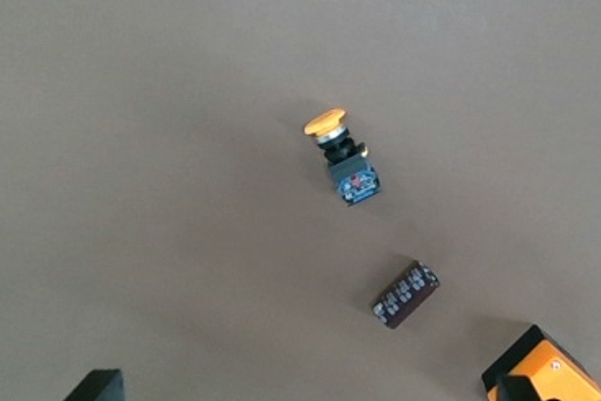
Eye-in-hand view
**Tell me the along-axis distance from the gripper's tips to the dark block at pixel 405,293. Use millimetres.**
401 mm along the approach axis.

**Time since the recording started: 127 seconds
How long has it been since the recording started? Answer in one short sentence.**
It has been 127 seconds since the recording started.

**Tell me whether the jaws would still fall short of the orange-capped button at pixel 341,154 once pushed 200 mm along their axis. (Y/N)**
Y.

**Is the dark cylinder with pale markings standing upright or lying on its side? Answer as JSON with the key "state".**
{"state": "lying on its side"}

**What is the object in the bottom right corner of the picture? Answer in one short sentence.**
It is an orange and black box, partly out of view.

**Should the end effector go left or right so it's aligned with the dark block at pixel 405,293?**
Confirmed: right.

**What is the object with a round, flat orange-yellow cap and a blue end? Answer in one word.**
Button

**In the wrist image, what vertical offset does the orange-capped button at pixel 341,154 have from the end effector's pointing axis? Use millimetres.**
The orange-capped button at pixel 341,154 is 19 mm up.

